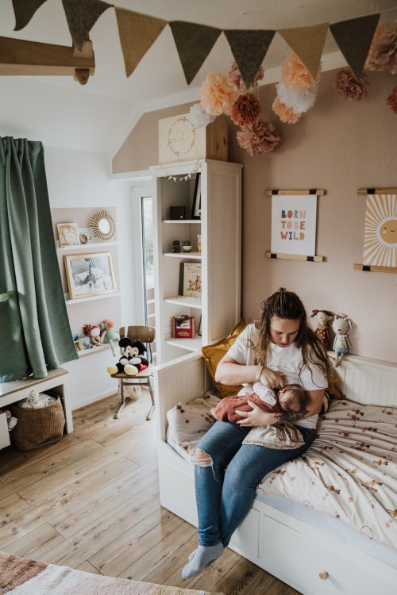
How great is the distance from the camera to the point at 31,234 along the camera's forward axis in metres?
3.04

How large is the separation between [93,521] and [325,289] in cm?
186

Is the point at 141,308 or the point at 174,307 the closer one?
the point at 174,307

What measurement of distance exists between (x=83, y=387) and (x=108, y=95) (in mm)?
2345

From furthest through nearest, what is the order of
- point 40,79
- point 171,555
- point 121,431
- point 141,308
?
point 141,308 > point 121,431 > point 40,79 > point 171,555

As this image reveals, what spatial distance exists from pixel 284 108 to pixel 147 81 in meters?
1.02

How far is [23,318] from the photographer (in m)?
3.02

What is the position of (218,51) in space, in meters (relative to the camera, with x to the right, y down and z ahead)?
(0.11, -1.33, 2.27)

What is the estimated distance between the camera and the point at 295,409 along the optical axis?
6.43ft

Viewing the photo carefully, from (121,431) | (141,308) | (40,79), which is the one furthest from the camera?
(141,308)

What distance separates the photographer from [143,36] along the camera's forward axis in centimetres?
129

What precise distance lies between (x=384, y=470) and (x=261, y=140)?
1870 mm

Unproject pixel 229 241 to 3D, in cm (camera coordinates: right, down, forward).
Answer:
(21, -37, 276)

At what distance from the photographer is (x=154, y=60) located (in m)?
2.36

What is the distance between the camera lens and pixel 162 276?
2.92 metres

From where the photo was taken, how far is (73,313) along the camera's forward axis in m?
3.50

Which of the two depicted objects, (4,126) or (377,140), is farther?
(4,126)

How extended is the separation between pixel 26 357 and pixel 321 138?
2.48 m

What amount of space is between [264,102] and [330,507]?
7.41ft

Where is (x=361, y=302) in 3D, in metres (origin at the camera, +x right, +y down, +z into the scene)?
(0.92, 0.03, 2.37)

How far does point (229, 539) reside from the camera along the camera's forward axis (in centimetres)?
191

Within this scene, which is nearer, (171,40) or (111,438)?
(171,40)

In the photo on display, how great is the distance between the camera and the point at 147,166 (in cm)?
339
